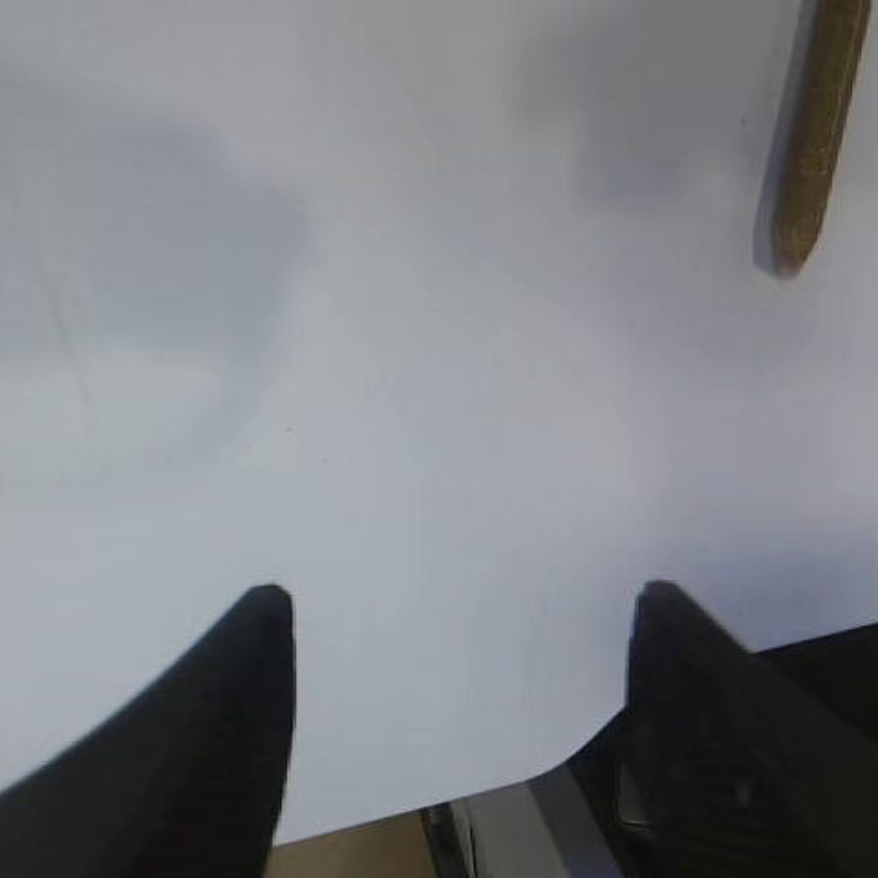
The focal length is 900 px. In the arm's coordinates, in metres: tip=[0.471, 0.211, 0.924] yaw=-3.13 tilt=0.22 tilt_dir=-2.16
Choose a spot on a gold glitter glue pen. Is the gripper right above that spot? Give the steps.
Gold glitter glue pen: at (816, 138)
Spot straight below the gripper: (391, 419)
Offset right in the image ≈ 0.124 m
Offset up in the image ≈ 0.084 m
Image right, in the arm's axes = (cos(yaw), sin(yaw)) = (cos(-3.13), sin(-3.13)) = (-1.000, -0.012)
Image up, in the arm's axes = (-sin(yaw), cos(yaw)) = (0.012, -1.000)
Move = offset right × image right + offset up × image up = 0.124 × (-1.000, -0.012) + 0.084 × (0.012, -1.000) = (-0.123, -0.085) m
Target = tip + move = (0.471, 0.211) + (-0.123, -0.085) = (0.348, 0.126) m
Distance to move = √((-0.123)² + (-0.085)²) = 0.150 m
Lined up (within 0.02 m)? 0.150 ≥ 0.02, so no
